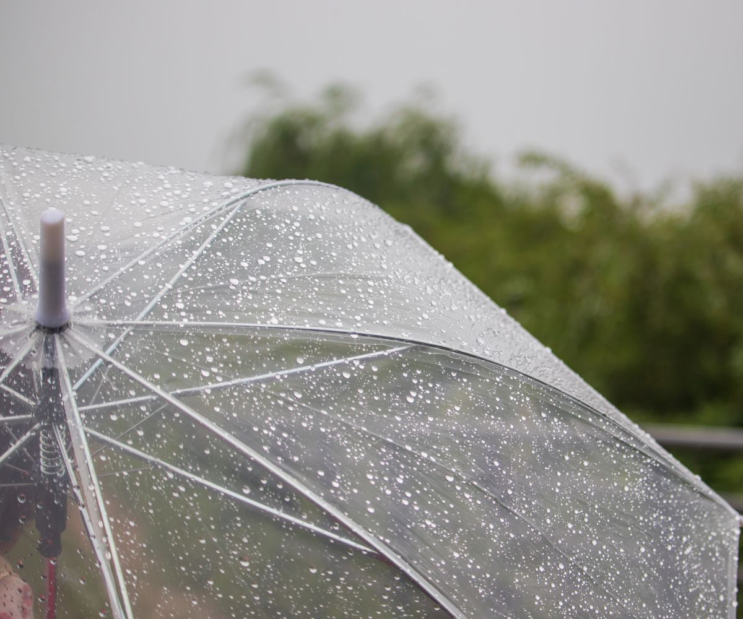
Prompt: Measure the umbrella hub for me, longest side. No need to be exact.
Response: 68 mm

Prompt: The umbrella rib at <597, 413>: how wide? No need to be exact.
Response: 3 mm

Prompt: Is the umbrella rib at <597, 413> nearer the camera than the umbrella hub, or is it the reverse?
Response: the umbrella hub

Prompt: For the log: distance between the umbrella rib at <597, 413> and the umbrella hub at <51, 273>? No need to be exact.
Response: 405 mm

